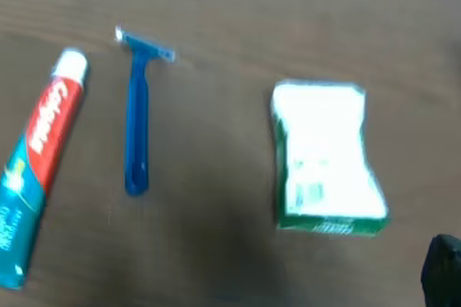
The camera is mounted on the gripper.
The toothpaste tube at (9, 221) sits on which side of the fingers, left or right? Going by the photo, left.
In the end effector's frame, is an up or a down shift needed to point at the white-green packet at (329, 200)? Move the gripper down.
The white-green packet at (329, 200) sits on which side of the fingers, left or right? Going by the photo, right.
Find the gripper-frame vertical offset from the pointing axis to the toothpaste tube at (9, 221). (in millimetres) You'd move 83 millimetres down.
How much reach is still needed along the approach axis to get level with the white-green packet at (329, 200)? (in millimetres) Roughly 116 millimetres.
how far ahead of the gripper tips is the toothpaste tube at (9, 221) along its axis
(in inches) Approximately 4.2 inches.
